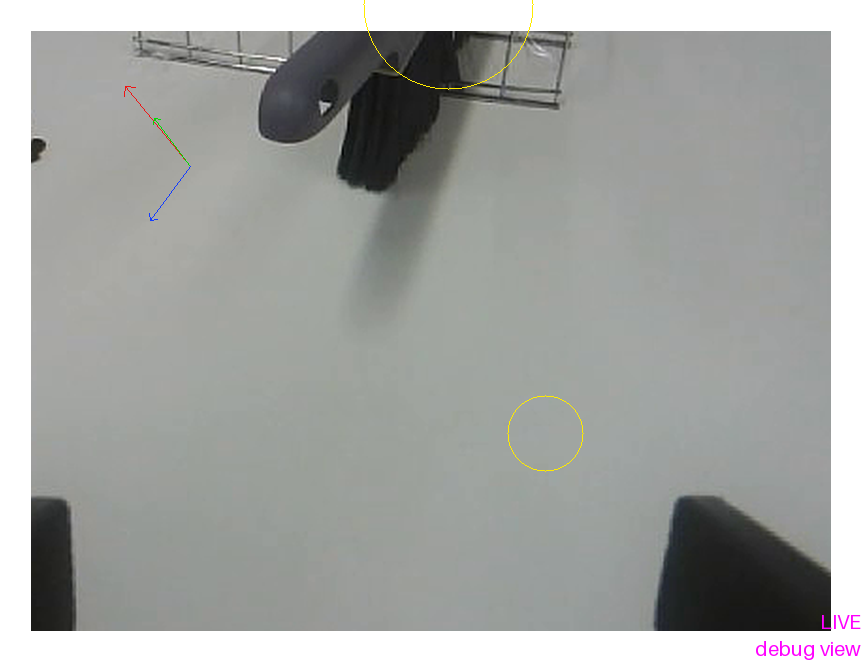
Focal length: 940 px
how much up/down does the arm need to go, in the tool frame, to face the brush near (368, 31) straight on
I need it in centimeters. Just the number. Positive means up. 3.9
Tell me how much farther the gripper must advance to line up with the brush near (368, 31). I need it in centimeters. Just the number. 38.0
